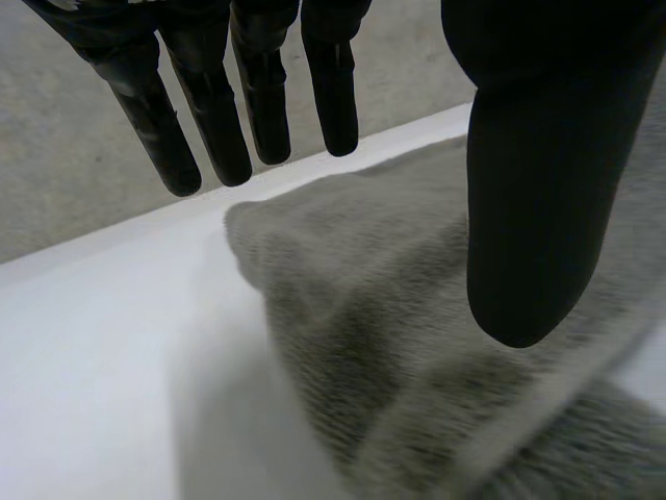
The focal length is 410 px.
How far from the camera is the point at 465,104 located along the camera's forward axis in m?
0.84

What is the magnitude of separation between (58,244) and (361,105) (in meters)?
0.55

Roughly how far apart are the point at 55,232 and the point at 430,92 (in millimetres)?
705

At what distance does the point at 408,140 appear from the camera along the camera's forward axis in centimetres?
69.6

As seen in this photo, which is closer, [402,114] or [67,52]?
[67,52]

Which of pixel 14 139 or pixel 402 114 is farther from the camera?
pixel 402 114

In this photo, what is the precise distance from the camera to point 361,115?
2.502ft

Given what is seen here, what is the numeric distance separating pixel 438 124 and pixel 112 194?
565 mm

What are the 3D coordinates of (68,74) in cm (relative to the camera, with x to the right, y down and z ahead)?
(-37.0, -24.9, 56.3)

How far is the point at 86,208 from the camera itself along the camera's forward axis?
24.34 inches

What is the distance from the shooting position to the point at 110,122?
60.1 centimetres

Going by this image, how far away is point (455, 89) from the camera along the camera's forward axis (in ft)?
2.73

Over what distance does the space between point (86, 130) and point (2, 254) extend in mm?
218

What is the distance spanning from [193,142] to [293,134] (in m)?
0.17

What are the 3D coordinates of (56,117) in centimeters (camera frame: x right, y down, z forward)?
(-39.2, -19.3, 57.2)

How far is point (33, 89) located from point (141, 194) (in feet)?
0.62

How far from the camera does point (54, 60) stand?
1.816ft

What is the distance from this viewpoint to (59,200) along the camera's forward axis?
1.970 ft

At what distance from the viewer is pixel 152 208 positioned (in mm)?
657

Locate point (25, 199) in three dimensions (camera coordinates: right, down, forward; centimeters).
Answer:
(-44.4, -7.8, 58.3)
